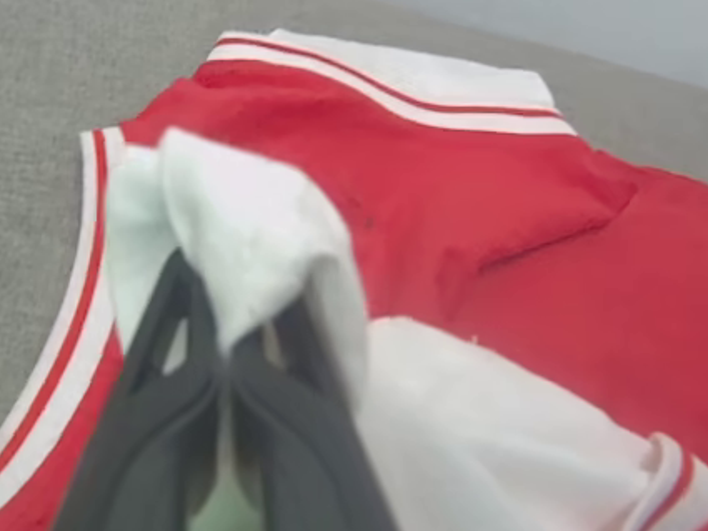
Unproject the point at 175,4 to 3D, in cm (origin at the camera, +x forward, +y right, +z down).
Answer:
(37.6, -8.6, -12.6)

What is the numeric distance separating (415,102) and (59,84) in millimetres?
142

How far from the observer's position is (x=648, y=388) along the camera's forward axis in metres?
0.303

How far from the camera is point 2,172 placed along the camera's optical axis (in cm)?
25.9

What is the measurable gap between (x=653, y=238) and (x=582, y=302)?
65 millimetres

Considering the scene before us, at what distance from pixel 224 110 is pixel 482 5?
41.9cm

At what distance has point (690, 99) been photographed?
19.93 inches

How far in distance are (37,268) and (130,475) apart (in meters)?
0.189

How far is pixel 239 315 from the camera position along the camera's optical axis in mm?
84

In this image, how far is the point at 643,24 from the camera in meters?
0.690

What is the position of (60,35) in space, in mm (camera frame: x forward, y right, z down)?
(323, -123, -96)

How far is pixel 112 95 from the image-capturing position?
0.307 meters

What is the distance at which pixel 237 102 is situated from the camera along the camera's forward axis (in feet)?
0.964

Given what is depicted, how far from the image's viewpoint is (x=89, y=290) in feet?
0.777

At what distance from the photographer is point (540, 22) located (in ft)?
2.208

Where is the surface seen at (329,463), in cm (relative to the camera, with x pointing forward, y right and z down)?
(7.2, -0.2, 1.7)

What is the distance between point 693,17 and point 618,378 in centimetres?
49.9
